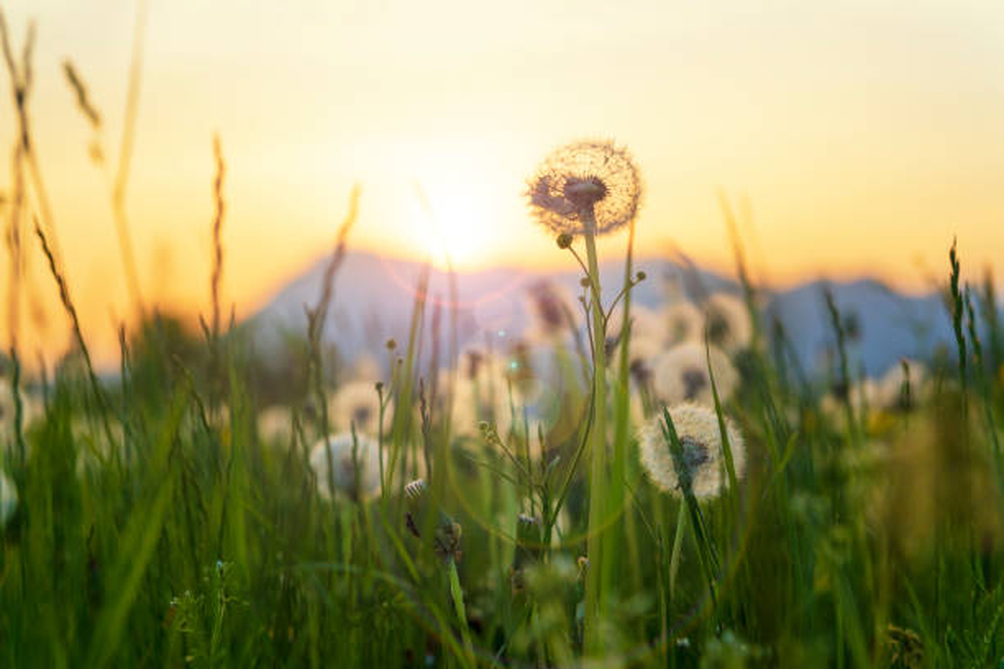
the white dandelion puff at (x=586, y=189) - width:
0.04 metres.
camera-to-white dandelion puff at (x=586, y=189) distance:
0.51 metres.
